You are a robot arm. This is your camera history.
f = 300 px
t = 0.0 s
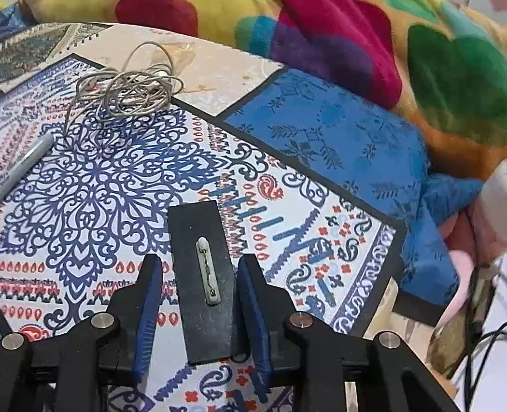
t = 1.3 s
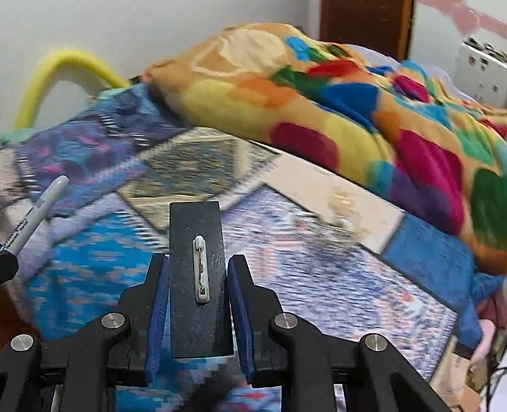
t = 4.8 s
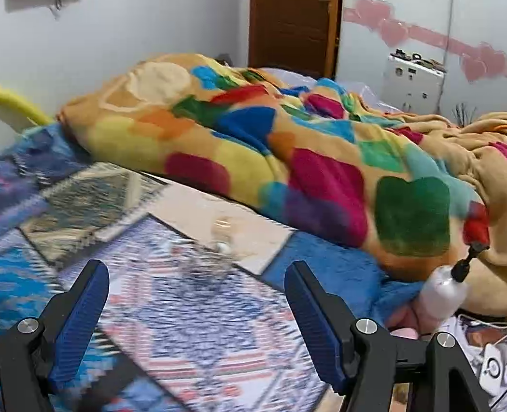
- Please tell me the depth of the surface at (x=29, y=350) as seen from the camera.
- 57 millimeters.
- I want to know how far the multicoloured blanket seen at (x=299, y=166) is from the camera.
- 497 millimeters.
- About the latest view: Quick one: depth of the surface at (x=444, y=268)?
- 364 millimeters.
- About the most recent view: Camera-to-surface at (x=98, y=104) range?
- 665 millimeters.
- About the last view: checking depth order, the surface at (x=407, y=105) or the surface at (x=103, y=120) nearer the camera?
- The surface at (x=103, y=120).
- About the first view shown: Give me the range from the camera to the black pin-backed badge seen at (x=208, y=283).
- 122 millimeters.
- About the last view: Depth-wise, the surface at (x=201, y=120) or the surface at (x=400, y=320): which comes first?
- The surface at (x=400, y=320).
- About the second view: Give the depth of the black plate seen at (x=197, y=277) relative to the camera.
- 120 millimeters.
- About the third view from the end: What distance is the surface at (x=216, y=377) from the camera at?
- 101 millimeters.
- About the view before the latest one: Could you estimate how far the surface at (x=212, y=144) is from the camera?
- 516 millimeters.
